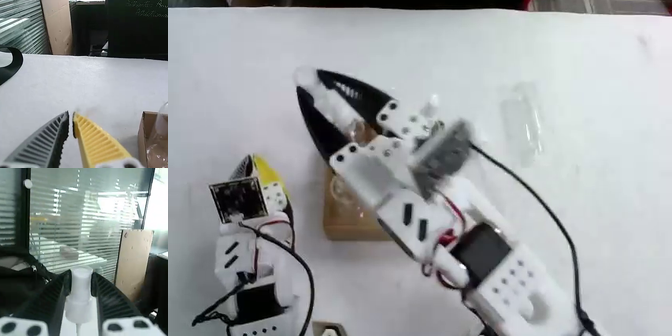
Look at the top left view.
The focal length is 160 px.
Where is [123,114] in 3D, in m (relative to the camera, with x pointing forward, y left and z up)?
(0.247, -0.061, -0.047)

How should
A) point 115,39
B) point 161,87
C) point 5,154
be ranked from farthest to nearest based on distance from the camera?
point 115,39 > point 161,87 > point 5,154

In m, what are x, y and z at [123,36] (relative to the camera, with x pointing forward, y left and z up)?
(0.481, -0.119, 0.142)

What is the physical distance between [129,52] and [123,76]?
0.226 meters

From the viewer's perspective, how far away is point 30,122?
230 mm

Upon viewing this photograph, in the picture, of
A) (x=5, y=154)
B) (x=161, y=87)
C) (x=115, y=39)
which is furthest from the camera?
(x=115, y=39)

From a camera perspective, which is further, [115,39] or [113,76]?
[115,39]

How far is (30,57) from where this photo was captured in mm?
345

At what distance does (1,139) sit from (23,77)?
0.400ft

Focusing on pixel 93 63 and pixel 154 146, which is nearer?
pixel 154 146

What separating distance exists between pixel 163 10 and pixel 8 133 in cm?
44.7

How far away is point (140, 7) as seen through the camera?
41.9cm

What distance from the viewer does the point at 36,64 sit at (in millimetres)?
327

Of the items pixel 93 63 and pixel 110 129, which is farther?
pixel 93 63

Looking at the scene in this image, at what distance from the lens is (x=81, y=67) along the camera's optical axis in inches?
12.76

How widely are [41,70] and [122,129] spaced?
0.617ft

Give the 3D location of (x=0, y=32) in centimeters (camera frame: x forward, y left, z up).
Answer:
(56.8, 30.6, 18.7)

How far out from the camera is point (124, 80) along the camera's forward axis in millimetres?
298

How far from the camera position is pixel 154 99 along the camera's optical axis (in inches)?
10.52

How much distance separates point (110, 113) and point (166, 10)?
0.333 metres

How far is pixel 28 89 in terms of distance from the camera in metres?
0.277

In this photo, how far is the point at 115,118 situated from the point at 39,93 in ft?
0.426

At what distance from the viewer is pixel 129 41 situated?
485mm
